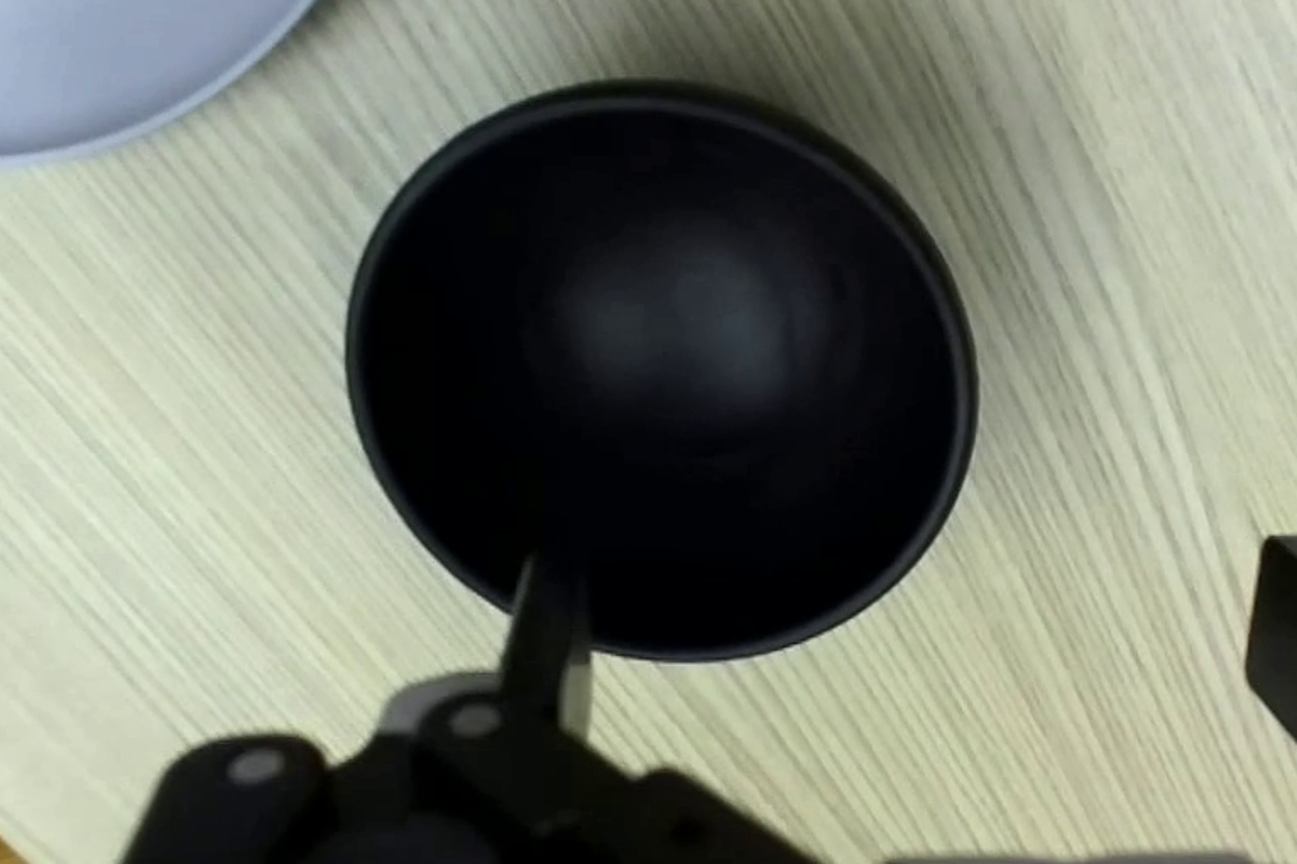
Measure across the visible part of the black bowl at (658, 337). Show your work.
Physical size ≈ 11.4 cm
Edges: (368, 244), (956, 492)
Size in the image = √((956 − 368)² + (492 − 244)²) = 638 px
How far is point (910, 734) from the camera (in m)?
0.340
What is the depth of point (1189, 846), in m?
0.345
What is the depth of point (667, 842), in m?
0.093
